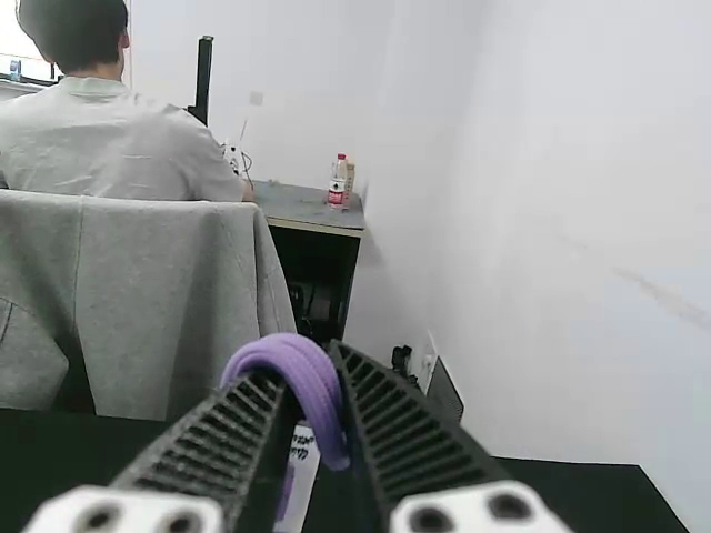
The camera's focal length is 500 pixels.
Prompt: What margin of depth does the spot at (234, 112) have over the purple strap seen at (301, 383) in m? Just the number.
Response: 1.873

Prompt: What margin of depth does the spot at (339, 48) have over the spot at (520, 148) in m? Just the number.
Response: 0.628

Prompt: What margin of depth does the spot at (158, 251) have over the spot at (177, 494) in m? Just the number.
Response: 0.673

